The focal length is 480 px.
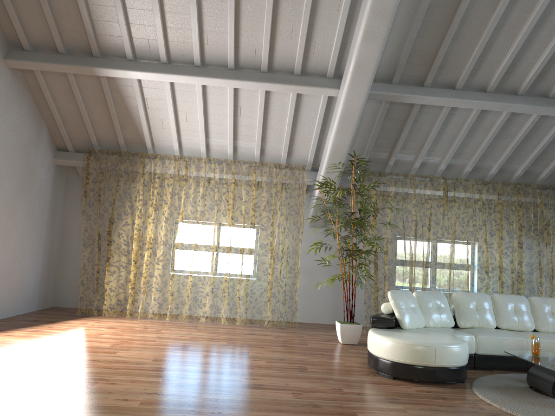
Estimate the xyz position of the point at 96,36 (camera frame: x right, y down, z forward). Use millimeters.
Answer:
(-2229, -2109, 5911)

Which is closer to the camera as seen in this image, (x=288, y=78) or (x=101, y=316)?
(x=288, y=78)

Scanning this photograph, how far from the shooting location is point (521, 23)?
5.54 metres

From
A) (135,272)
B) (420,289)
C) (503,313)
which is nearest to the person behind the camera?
(503,313)

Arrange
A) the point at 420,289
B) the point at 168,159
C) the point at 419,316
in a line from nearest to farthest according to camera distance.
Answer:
the point at 419,316
the point at 420,289
the point at 168,159

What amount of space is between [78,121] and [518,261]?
13979 mm

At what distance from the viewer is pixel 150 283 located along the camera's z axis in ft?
51.1

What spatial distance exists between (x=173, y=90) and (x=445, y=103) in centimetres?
366

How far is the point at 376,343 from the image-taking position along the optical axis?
463cm

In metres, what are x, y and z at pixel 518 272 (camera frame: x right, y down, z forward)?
(7.60, 2.04, 15.16)

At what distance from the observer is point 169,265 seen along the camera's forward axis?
1540 centimetres

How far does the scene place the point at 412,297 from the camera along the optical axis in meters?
5.41

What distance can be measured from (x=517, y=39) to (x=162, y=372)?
5.36 m

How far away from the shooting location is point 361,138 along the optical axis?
7.31 meters

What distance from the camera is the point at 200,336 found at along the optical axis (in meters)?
6.07

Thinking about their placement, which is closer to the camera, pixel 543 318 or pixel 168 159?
pixel 543 318

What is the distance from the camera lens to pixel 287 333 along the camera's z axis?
6873mm

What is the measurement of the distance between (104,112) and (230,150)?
1918 millimetres

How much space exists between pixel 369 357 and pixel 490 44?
3.97 meters

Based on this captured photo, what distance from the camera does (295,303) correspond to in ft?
43.7

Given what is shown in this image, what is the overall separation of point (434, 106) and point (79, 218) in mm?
6008

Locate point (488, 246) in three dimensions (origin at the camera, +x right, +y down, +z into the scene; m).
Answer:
(5.53, 1.02, 12.59)

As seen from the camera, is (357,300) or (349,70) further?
(357,300)
